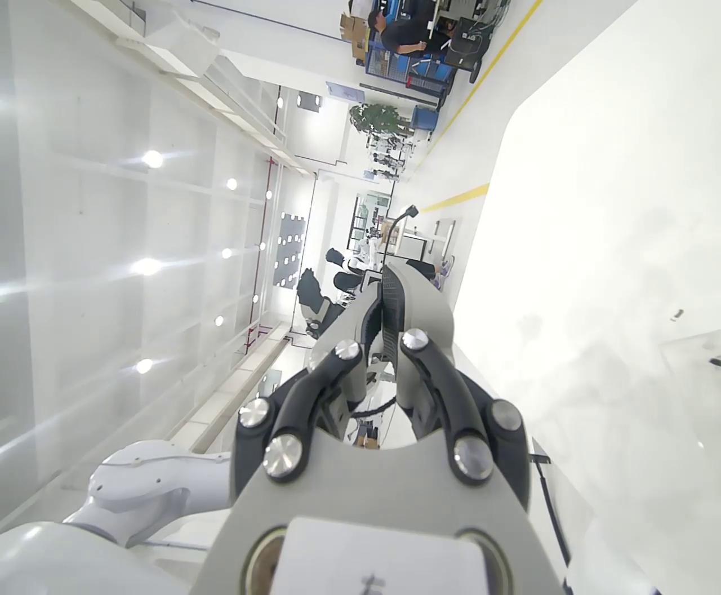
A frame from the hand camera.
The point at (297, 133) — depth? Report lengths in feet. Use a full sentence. In camera coordinates, the point at (297, 133) has a depth of 22 feet.
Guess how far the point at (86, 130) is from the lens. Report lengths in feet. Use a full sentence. Relative to the camera, the point at (86, 130) sits at a depth of 10 feet.
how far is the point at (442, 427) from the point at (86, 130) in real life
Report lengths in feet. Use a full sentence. In the real scene, the point at (86, 130) and the point at (442, 427) are separated by 17 feet, point to point.
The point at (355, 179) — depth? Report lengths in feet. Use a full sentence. Seen from the camera, the point at (355, 179) lies at a depth of 23 feet.
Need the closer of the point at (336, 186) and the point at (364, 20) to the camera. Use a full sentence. Comparing the point at (336, 186) with the point at (364, 20), the nearer to the camera is the point at (364, 20).
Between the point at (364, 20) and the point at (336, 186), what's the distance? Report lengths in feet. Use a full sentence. The vector from the point at (364, 20) to the point at (336, 186) has a length of 12 feet.
